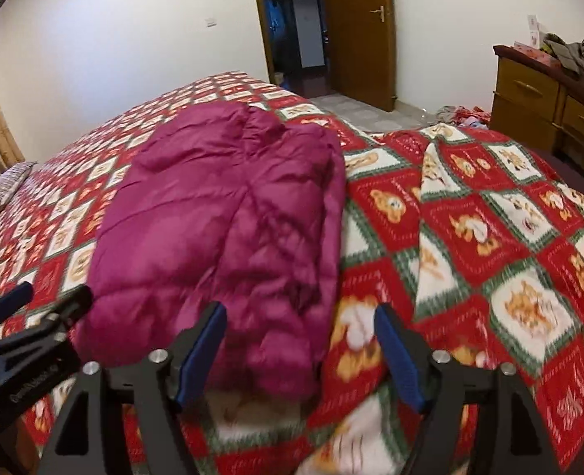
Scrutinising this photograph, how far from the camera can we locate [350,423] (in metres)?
0.114

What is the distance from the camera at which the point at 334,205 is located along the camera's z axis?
0.691 ft

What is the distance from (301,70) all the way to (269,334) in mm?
4166

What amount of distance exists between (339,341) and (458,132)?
0.343 meters

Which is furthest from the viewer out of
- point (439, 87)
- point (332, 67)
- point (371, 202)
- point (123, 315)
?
point (332, 67)

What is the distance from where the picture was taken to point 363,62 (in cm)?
187.4

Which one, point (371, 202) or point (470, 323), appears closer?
point (470, 323)

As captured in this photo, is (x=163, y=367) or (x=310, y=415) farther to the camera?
(x=310, y=415)

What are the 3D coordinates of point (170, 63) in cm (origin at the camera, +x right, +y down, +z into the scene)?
(-103.6, -147.4, 158.9)

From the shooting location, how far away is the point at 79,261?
0.263 meters

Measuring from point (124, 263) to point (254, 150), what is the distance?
0.159 meters

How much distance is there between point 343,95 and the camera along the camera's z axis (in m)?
2.426

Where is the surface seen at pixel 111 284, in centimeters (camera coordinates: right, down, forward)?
(-12.0, 3.0, 13.4)

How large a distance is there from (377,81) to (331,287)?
2.330m

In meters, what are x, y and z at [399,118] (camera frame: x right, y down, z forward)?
(0.889, -0.995, 1.809)

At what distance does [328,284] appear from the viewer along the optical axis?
167 mm

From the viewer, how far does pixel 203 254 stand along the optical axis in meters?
0.155

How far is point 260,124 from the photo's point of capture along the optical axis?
26.3 cm

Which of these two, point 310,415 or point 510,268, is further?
point 510,268

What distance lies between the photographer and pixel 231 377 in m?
0.127

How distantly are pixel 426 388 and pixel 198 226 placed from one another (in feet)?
0.517

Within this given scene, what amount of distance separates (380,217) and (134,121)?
103.7 centimetres

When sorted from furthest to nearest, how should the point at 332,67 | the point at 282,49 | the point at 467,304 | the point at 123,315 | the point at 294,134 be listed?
1. the point at 282,49
2. the point at 332,67
3. the point at 294,134
4. the point at 467,304
5. the point at 123,315
